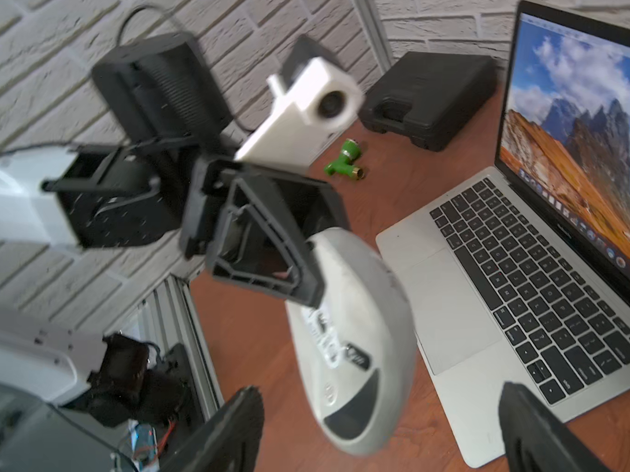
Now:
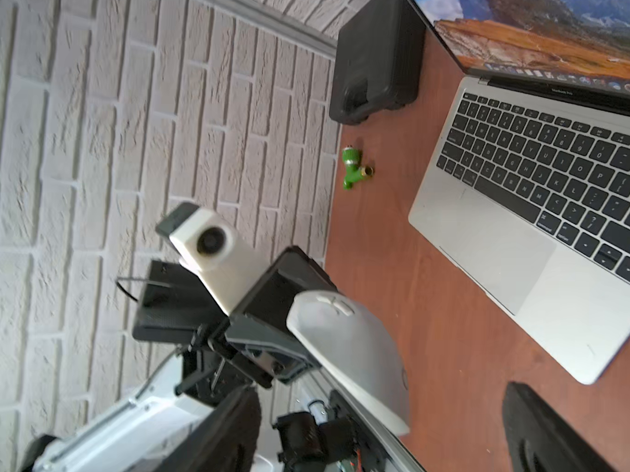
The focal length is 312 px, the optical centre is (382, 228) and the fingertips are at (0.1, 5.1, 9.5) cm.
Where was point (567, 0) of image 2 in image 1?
out of view
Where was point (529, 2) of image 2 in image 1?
[604, 153]
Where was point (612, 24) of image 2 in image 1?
out of view
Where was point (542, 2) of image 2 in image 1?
[614, 161]
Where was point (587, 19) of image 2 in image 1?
out of view
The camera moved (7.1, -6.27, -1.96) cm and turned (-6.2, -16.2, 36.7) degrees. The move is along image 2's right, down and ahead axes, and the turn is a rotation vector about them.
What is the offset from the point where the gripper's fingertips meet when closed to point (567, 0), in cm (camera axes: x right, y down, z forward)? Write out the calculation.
Match in image 1: out of view, so can't triangulate
Depth ~ 20.4 cm
Right of the camera ~ 12.2 cm
Down from the camera ~ -14.0 cm
From the fingertips = (right, down, depth) - fingertips = (12.2, -14.0, 20.4) - (0.1, 5.1, 9.5) = (12.1, -19.1, 10.9) cm
Between the fingers? no
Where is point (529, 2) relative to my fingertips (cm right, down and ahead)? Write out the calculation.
Match in image 1: (604, 153)
Lens distortion: small
Without the rotation = (604, 153) rotated by (6.2, 16.2, -36.7) degrees = (644, -101)
Disparity in x = 644 - 529 = 115 px
Pixels from centre = 644 - 382 = 262 px
Depth = (focal length * move right - pixels from centre * move ahead) / disparity = (312 * 7.1 - 262 * (-1.96)) / 115 = (2215.2 - (-513.52)) / 115 = 2728.72 / 115 = 23.7 cm
Right of the camera ~ 11.2 cm
Down from the camera ~ -16.1 cm
From the fingertips = (right, down, depth) - fingertips = (11.2, -16.1, 23.7) - (0.1, 5.1, 9.5) = (11.1, -21.2, 14.2) cm
Between the fingers? no
